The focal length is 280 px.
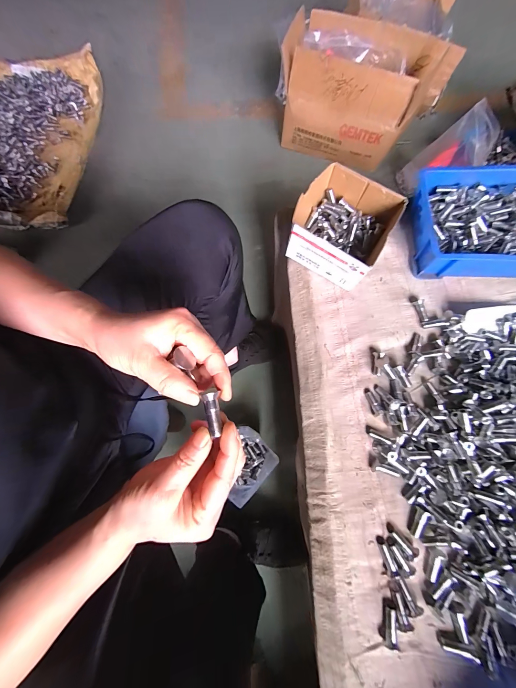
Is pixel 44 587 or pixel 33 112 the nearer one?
pixel 44 587

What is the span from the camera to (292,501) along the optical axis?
62.9 centimetres

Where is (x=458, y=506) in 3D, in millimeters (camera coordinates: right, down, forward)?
(264, 211, 370)

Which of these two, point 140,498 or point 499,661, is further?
point 499,661

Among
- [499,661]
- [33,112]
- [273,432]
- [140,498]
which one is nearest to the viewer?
[140,498]

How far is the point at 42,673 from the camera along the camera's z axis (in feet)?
0.861

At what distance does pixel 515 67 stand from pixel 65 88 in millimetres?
2119

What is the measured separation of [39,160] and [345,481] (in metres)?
1.255

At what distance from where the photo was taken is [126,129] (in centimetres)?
94.4

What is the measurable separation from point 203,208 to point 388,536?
491mm

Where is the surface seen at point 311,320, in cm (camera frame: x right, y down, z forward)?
(8.9, -4.0, 44.2)

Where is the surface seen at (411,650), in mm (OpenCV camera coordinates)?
(182, 358, 345)

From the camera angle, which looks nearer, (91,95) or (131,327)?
(131,327)

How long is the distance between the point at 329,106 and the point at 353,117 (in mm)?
79

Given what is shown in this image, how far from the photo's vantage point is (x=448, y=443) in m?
0.382

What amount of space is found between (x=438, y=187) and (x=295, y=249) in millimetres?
280

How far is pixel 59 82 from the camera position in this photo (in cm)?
98.3

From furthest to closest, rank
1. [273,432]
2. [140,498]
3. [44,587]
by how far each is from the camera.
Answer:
[273,432], [44,587], [140,498]

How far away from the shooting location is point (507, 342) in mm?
430

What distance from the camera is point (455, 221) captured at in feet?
1.498

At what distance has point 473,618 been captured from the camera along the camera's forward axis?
35.1 cm

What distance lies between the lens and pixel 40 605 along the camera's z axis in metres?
0.230

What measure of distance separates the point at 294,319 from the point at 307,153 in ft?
2.544
